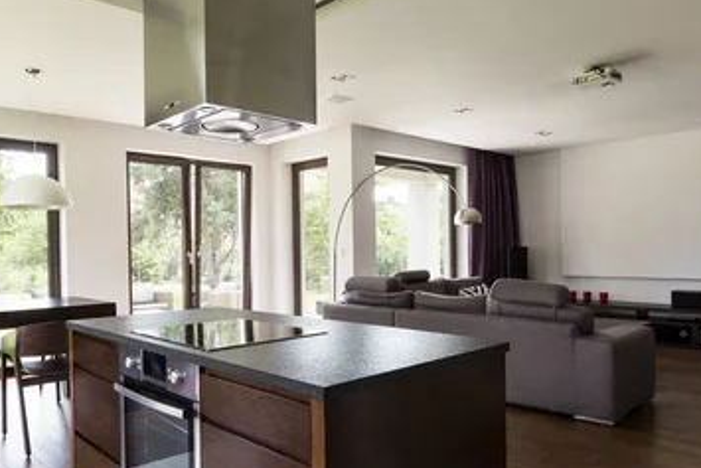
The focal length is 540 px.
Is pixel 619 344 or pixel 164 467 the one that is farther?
pixel 619 344

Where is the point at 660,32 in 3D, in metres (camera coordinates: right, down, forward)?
(1.97, -1.28, 3.73)

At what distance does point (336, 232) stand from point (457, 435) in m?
4.53

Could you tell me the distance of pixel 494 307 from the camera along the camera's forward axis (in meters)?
4.03

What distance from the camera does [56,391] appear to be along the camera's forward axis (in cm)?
414

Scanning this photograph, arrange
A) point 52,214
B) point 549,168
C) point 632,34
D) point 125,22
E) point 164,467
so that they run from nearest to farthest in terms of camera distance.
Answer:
point 164,467 → point 125,22 → point 632,34 → point 52,214 → point 549,168

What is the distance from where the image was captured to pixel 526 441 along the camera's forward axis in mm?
3277

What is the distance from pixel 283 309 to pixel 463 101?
3248 millimetres

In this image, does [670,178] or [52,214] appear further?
[670,178]

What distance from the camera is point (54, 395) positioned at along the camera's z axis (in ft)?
13.8

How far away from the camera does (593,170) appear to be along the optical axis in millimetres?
7567

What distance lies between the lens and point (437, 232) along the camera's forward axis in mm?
7729

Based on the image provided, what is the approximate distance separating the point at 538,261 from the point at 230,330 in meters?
6.97

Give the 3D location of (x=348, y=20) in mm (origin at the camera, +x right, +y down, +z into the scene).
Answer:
(-27, -1277, 3342)

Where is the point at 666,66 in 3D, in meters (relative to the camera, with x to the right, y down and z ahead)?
(2.38, -1.26, 4.41)

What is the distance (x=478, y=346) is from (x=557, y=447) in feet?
6.32

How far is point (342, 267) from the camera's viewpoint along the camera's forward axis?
6098 millimetres

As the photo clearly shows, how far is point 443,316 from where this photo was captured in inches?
165

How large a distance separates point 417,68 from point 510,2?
114 centimetres

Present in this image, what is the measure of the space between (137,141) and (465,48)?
139 inches

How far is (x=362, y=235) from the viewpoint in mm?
6179

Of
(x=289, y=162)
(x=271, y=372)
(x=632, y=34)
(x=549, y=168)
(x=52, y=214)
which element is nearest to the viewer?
(x=271, y=372)
